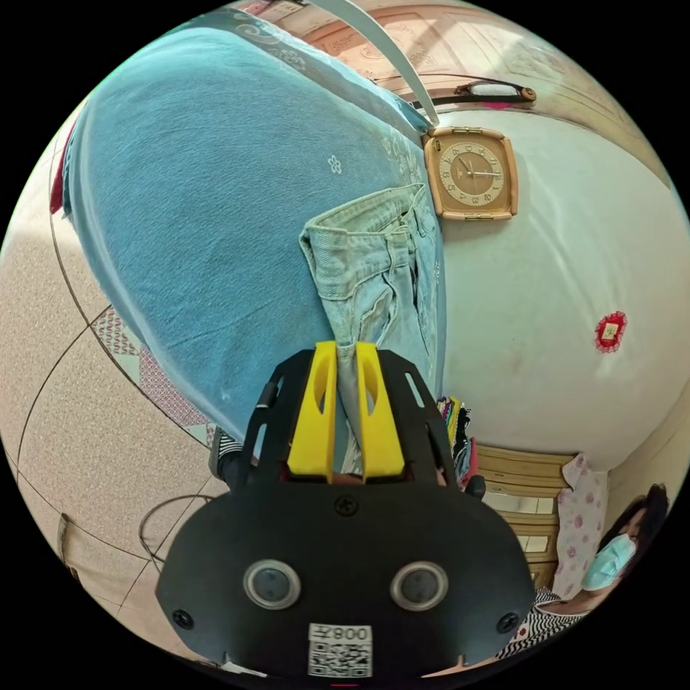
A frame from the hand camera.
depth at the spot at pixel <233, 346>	14.7 centimetres.
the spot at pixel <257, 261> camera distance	14.8 centimetres.
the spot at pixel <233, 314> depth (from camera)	14.1 centimetres.
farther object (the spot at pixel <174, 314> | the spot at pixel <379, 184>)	The spot at pixel <379, 184>.
